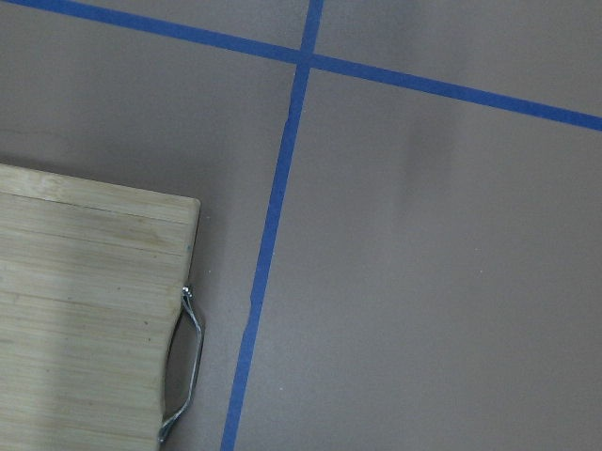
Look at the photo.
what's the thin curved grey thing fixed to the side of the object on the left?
A metal handle

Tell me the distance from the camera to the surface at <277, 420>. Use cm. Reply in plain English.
It's roughly 33.4 cm from the lens.

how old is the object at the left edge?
Can't tell from a photo.

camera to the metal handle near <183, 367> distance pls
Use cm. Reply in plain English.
Estimated at 32.7 cm.

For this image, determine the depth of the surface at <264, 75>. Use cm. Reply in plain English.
Looks like 32.2 cm.

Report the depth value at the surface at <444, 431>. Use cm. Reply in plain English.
That's 34.4 cm.

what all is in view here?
A wooden board with a metal handle, on a grey surface marked with crossing blue lines.

